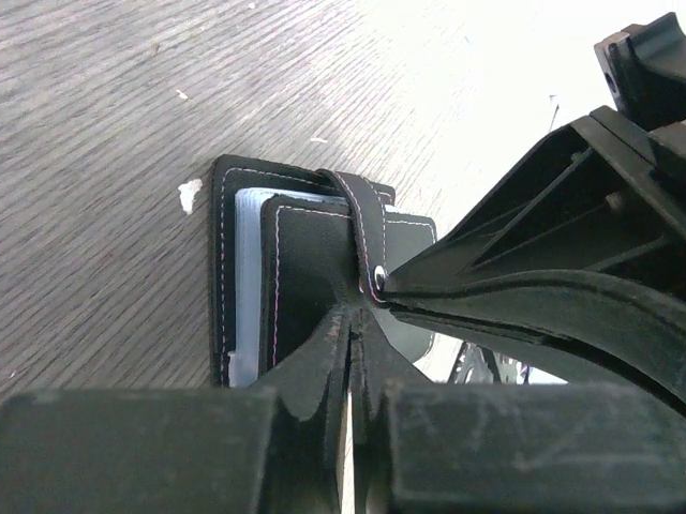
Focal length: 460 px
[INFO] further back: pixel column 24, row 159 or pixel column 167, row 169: pixel column 167, row 169
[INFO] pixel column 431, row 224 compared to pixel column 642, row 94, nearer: pixel column 642, row 94
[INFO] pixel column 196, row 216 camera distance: 132 millimeters
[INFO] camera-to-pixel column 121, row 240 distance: 114 millimeters
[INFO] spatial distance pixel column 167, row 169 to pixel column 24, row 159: 34 millimeters
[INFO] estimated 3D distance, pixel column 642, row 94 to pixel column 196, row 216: 121 millimeters
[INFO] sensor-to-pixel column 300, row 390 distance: 80 millimeters
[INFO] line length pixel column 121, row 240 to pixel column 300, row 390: 64 millimeters
